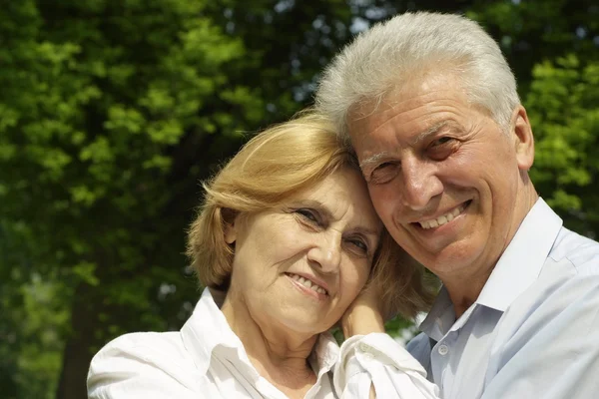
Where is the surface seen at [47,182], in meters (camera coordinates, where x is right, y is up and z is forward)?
(-2.14, 0.15, 7.65)

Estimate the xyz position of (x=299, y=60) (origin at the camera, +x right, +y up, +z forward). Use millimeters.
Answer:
(5, 1349, 8734)

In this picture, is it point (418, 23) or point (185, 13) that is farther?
point (185, 13)

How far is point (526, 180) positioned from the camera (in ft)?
10.4

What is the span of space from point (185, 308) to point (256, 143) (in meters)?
5.18

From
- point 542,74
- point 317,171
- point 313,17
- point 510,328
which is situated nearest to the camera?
point 510,328

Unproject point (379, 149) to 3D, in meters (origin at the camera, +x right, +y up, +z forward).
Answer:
(0.28, 0.17, 3.12)

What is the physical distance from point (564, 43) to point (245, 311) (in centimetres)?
544

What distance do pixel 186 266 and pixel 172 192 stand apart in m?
0.71

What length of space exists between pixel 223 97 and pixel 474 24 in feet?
15.5

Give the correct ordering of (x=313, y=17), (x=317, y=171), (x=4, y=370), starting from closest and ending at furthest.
1. (x=317, y=171)
2. (x=313, y=17)
3. (x=4, y=370)

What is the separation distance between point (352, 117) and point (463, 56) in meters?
0.45

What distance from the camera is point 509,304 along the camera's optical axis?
290 cm

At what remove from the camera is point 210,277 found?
11.8ft

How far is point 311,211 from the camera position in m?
3.30

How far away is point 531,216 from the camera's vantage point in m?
3.06

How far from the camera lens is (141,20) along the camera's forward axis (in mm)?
7664

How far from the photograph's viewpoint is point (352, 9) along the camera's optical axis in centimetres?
868

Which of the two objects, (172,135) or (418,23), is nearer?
(418,23)

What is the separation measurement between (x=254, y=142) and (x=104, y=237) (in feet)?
14.7

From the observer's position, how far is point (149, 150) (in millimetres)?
7535

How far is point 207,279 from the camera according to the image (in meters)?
3.61
